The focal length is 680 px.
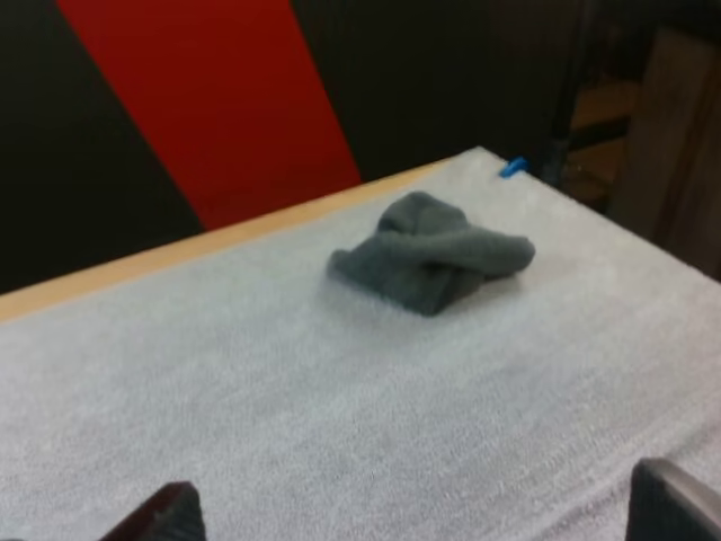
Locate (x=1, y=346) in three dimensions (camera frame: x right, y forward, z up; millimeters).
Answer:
(-313, 579, -53)

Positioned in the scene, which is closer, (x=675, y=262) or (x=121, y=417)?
(x=121, y=417)

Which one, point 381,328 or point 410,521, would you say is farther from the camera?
point 381,328

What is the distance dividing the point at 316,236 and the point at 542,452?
333mm

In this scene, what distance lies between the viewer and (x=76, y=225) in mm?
1009

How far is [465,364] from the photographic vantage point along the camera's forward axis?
1.900ft

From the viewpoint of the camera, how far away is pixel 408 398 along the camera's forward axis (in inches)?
21.55

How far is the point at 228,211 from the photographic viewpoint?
1153 mm

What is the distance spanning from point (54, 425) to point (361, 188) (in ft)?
1.375

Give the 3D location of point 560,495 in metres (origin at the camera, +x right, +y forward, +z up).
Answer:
(0.128, 0.479, -0.147)

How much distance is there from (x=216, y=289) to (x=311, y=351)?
0.408ft

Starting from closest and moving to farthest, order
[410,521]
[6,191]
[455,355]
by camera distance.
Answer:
[410,521] → [455,355] → [6,191]

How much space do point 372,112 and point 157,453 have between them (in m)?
0.842

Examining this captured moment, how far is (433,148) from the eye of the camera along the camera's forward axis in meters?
1.344

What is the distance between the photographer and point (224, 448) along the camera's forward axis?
507 mm

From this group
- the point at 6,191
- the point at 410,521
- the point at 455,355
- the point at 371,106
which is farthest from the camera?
the point at 371,106

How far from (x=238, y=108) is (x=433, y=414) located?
691mm

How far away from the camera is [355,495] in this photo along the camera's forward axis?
18.77 inches

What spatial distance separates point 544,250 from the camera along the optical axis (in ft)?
2.339

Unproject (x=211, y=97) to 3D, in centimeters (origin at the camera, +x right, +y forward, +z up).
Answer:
(-24.3, 102.4, 27.5)

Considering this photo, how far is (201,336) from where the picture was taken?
59.8cm

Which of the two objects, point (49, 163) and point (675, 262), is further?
point (49, 163)

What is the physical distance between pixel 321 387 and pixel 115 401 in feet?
0.524
